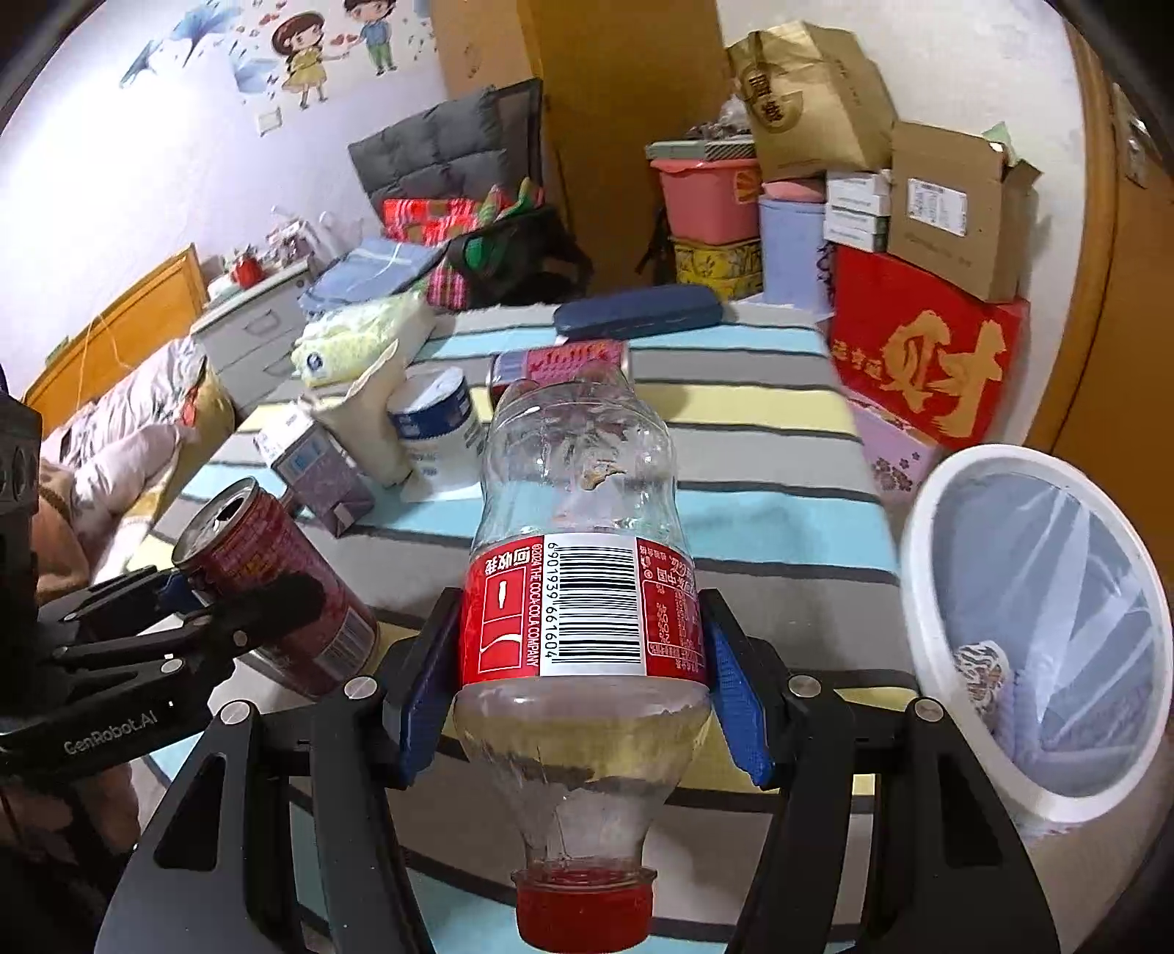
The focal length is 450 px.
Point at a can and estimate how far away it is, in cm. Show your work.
Position in the image: (548, 359)
Edges: (486, 382), (630, 354)
Span in pixels = √((630 − 486)² + (382 − 354)²) = 147 px
True span ≈ 8.6 cm
Distance from the camera = focal length × true span ÷ span in pixels = 450 × 8.6 ÷ 147 = 26.3 cm
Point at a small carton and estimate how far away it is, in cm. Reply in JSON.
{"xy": [295, 445], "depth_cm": 20.5}
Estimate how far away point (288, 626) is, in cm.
12.0
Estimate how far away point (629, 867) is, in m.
0.06
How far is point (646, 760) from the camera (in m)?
0.07
